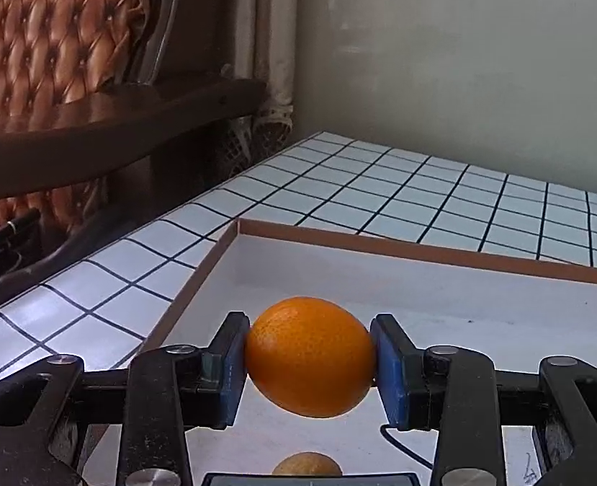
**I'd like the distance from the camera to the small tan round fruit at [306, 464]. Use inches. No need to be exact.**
8in

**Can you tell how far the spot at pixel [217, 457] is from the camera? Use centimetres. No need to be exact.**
22cm

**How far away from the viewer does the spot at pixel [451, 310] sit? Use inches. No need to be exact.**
12in

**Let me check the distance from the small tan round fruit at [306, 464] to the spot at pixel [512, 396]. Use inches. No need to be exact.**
5in

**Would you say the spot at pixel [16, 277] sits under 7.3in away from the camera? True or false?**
false

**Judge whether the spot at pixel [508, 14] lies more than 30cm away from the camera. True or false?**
true

